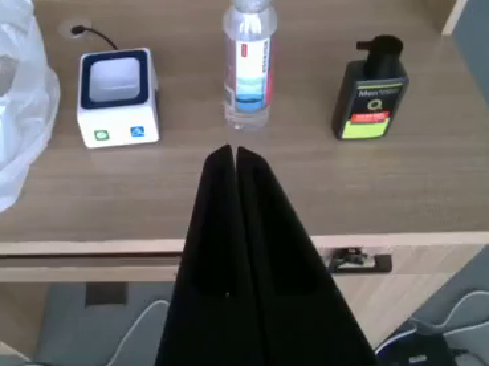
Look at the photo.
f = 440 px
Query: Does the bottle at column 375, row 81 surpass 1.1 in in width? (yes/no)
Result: yes
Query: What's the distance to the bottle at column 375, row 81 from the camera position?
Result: 18.4 in
